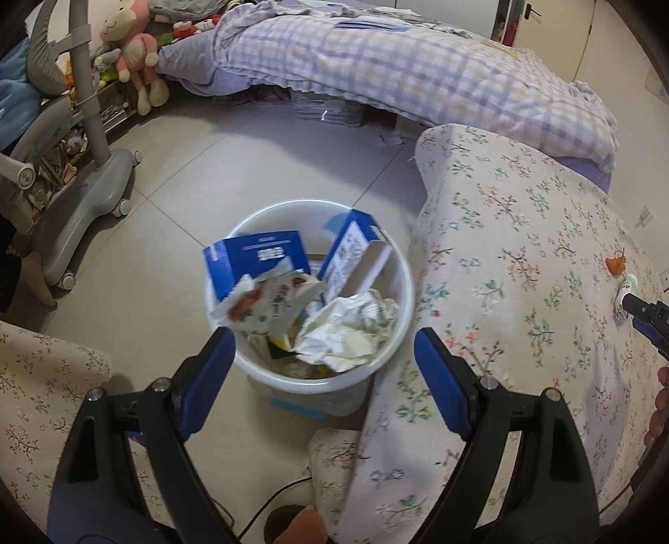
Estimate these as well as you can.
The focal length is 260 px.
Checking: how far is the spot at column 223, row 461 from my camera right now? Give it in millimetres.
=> 360 mm
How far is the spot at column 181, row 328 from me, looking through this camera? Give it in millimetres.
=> 492 mm
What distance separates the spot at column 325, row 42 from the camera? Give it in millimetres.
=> 457 mm
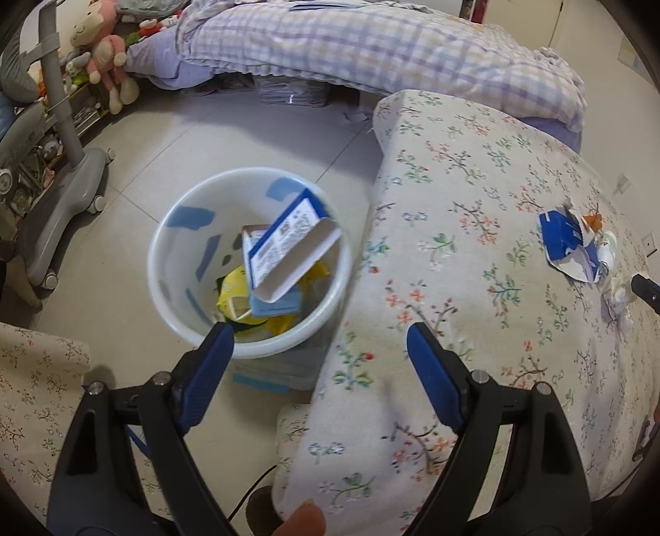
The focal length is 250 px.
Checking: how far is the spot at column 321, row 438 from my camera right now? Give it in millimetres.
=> 138 mm
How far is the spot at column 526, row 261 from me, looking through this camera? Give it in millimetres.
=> 188 mm
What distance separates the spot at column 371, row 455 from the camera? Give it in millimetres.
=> 126 mm
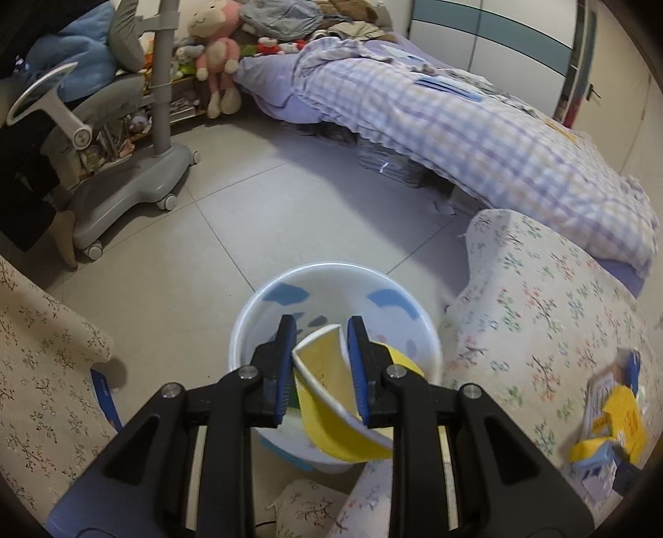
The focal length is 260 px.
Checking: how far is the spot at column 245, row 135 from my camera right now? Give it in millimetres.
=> 1093 mm
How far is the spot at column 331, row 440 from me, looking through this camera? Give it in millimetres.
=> 106 mm
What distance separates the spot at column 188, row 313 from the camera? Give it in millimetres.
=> 526 mm
